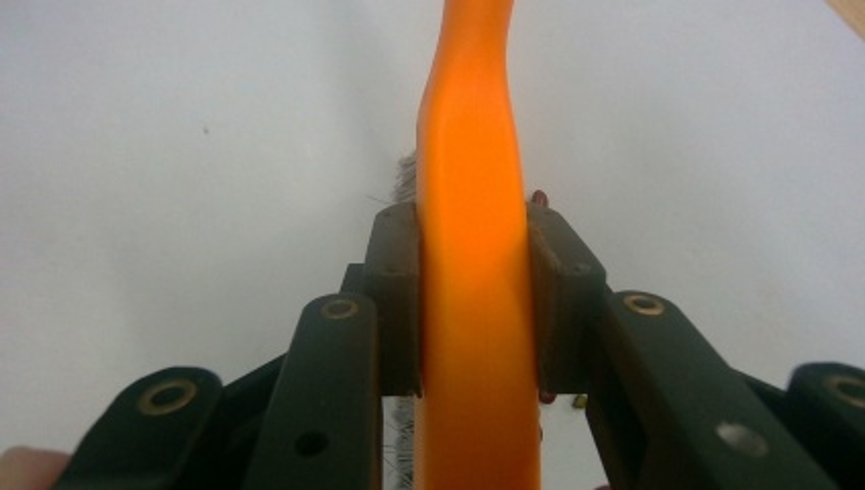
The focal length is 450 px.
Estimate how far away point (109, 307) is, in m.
0.163
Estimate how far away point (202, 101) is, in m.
0.189
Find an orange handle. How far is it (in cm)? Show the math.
Pixel: (476, 446)
Opposite edges: (423, 245), (527, 245)
Size in pixels = 527 − 423 = 104 px
Physical size ≈ 2.0 cm
Depth = focal length × physical size ÷ size in pixels = 450 × 2.0 ÷ 104 = 8.7 cm
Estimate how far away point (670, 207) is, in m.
0.183
